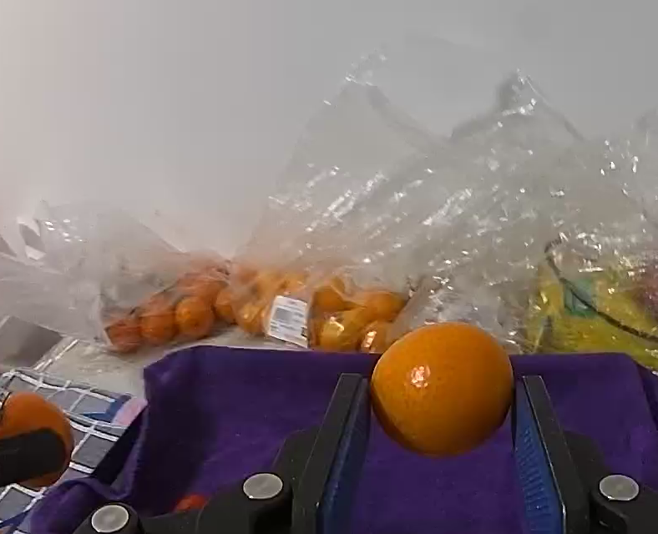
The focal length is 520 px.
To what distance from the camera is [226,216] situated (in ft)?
1.80

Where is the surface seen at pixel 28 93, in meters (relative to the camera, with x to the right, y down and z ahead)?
(-0.436, -0.233, 0.607)

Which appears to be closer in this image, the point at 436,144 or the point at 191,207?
the point at 436,144

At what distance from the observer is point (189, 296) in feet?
1.68

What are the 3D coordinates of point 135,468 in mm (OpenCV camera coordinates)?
(-128, 125, 295)

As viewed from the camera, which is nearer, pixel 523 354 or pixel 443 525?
pixel 443 525

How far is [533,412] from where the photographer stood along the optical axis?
98 mm

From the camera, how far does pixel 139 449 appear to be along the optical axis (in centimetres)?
30.5

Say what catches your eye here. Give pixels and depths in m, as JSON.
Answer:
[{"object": "smooth orange", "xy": [442, 387], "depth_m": 0.107}, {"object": "towel", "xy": [230, 401], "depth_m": 0.379}]

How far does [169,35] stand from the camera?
19.30 inches

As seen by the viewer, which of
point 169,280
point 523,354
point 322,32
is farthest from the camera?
point 169,280

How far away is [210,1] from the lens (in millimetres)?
458

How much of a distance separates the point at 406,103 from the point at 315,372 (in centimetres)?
23.9

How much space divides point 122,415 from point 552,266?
0.36m

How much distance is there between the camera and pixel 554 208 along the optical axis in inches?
13.16

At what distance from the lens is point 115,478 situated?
0.30 m

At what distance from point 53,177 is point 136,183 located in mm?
172
